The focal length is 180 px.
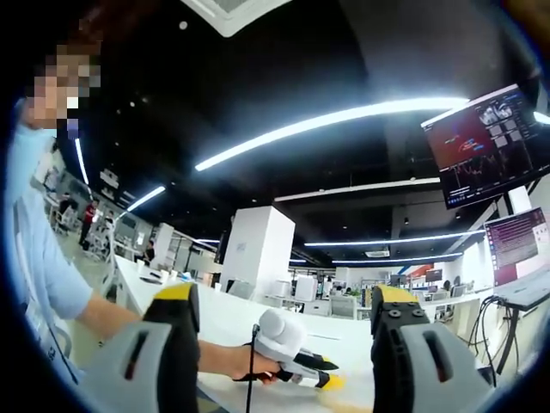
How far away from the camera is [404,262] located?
5102 mm

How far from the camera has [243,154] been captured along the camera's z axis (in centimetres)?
301.2

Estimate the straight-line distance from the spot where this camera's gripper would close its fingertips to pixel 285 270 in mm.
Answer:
4060

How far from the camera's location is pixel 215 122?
8.128 feet

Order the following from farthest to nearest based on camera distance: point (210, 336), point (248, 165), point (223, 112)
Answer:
point (248, 165) > point (223, 112) > point (210, 336)

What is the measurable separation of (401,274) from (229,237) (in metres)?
5.222

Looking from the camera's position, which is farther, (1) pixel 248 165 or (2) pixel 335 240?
(2) pixel 335 240

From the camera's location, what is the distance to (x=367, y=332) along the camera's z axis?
0.655 m

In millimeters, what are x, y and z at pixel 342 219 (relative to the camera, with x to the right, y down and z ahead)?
(1428, 264, 4362)

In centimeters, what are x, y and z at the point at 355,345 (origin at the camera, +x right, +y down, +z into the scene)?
(25.0, 48.5, 47.3)

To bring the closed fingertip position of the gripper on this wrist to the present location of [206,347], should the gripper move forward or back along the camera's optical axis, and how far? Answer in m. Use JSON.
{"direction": "forward", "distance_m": 0.071}

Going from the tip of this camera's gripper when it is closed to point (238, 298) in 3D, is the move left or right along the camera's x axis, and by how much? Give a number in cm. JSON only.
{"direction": "left", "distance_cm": 42.7}

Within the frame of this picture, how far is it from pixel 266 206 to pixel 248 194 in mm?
516

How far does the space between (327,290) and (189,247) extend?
475.6cm

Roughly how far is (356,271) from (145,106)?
7.247 metres

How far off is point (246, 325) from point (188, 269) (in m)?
5.765

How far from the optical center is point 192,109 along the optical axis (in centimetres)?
225.1

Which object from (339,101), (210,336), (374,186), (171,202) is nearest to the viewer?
(210,336)

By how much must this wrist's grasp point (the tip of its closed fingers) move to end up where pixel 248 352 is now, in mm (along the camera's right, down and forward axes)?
(-66, 158, 76)

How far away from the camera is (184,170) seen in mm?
3540

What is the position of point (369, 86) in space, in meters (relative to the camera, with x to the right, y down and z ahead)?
(1.007, -1.475, 1.631)

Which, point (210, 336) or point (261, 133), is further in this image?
point (261, 133)

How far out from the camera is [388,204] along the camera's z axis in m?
3.439

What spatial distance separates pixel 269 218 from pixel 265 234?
36.7cm

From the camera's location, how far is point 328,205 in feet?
12.801

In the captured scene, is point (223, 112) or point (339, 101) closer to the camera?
point (339, 101)

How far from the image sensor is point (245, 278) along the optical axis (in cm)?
329.7
